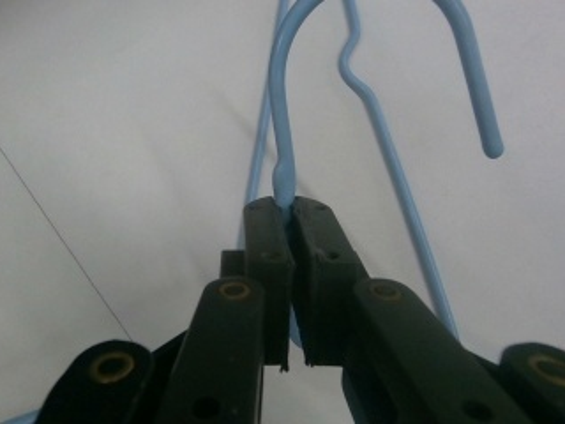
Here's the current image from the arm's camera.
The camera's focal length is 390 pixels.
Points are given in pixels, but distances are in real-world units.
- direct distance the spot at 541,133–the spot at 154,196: 0.192 m
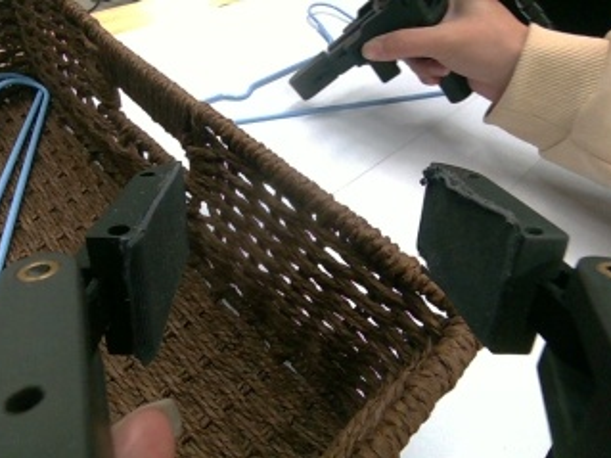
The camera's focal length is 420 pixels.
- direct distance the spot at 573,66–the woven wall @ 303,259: 0.271 m
